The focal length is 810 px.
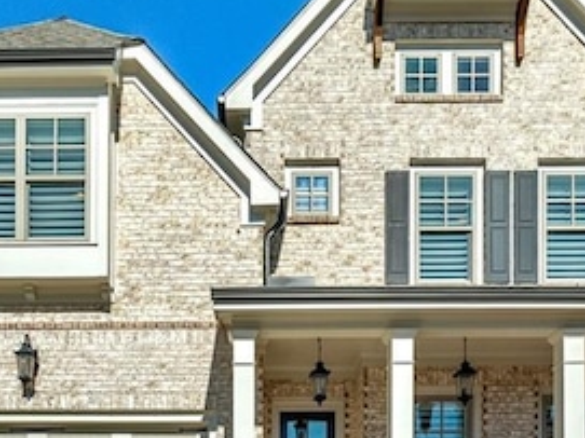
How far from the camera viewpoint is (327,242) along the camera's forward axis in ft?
41.1

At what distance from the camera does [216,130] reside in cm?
1101

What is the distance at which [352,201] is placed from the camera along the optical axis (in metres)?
12.7

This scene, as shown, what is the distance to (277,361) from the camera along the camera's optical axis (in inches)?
464

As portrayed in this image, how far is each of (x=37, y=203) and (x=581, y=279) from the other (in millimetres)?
8078

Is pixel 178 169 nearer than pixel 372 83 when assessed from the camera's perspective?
Yes

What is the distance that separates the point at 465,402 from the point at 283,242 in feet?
11.8

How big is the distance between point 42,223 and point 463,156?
6.46 meters

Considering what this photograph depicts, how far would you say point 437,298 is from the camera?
390 inches

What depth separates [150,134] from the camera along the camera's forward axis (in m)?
11.1

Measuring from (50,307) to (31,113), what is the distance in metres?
2.59

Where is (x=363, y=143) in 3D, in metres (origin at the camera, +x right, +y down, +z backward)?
(1.07, -1.14, -12.86)

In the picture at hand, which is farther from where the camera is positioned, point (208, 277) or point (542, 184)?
point (542, 184)

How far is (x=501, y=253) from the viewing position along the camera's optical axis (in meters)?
12.6

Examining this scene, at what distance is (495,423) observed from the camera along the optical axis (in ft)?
40.1

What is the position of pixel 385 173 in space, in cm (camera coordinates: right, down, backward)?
(140, -67, -1274)

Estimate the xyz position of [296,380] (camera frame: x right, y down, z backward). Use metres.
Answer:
(0.06, 2.49, -12.25)

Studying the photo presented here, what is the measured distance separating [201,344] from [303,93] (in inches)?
179

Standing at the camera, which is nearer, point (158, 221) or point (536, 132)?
point (158, 221)

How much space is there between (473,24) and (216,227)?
547cm

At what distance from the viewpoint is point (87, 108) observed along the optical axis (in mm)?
10589
